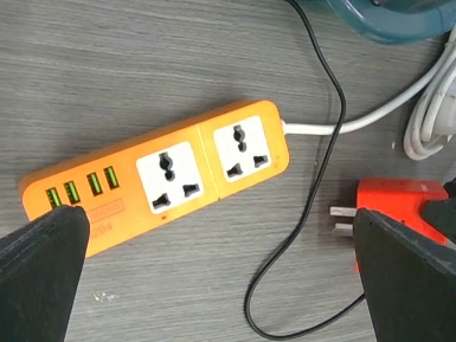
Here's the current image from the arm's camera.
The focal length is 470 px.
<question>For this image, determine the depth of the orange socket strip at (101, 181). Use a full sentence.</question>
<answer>From the viewpoint of this photo, the orange socket strip at (101, 181) is 24.9 cm away.</answer>
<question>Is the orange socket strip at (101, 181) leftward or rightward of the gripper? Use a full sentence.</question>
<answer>From the hand's current position, the orange socket strip at (101, 181) is to the left.</answer>
